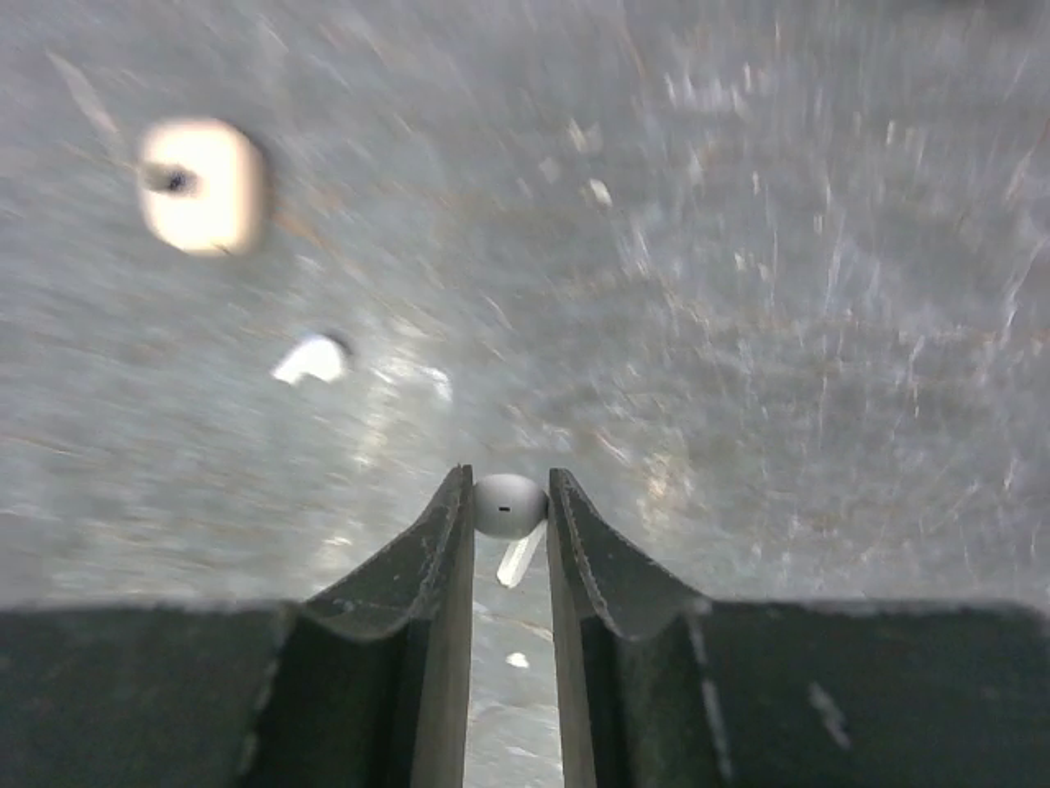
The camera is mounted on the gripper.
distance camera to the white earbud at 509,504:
5 inches.
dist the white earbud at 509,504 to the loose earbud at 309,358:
7 inches.
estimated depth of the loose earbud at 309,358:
11 inches.
